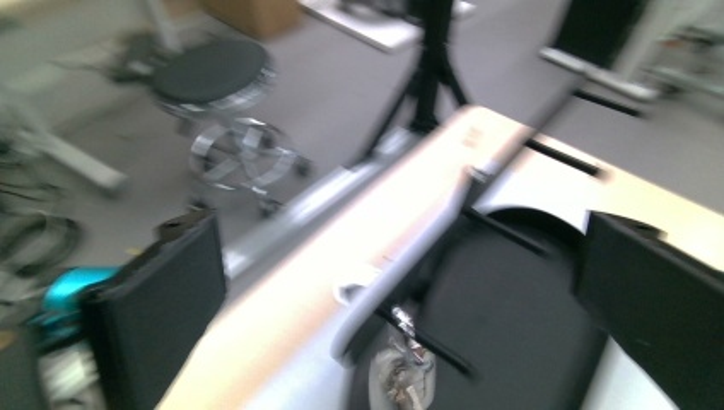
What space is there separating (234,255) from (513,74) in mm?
1514

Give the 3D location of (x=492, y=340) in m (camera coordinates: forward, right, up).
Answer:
(0.321, 0.113, -0.118)

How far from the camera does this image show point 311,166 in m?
1.359

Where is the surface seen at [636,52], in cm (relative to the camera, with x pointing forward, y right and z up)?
(165.7, 123.4, 69.0)

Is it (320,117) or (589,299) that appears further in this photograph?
(320,117)

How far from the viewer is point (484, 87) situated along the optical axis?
1708mm

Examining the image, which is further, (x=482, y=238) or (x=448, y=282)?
(x=482, y=238)

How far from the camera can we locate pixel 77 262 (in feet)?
3.636

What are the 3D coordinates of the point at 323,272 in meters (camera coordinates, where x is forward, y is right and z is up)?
(0.386, -0.040, -0.070)

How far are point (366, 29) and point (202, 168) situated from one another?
1.227 metres

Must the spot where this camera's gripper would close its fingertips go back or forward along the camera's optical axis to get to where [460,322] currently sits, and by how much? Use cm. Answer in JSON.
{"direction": "forward", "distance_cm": 21.7}

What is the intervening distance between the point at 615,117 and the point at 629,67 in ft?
1.061

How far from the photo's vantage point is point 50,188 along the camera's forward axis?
50.83 inches

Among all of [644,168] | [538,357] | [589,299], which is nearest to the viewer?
[589,299]

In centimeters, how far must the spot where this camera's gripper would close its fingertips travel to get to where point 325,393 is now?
23.5

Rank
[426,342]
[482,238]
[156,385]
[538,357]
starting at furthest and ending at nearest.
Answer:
[482,238]
[538,357]
[426,342]
[156,385]

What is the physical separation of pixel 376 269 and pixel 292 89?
4.754 ft

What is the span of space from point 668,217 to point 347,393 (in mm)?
419

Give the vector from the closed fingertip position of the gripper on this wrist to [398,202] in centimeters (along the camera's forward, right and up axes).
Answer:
(33.1, 3.4, 1.1)

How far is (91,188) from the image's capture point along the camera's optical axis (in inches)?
50.99

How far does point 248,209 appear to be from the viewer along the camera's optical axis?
1.232 metres

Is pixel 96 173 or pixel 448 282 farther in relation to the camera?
pixel 96 173

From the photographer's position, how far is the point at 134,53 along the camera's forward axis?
180.3 cm

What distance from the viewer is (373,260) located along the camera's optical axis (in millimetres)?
393

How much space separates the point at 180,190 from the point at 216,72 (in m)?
0.517

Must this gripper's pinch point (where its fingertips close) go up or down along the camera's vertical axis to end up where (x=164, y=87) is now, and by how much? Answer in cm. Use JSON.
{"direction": "up", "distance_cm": 29.6}

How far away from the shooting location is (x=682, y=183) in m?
1.330
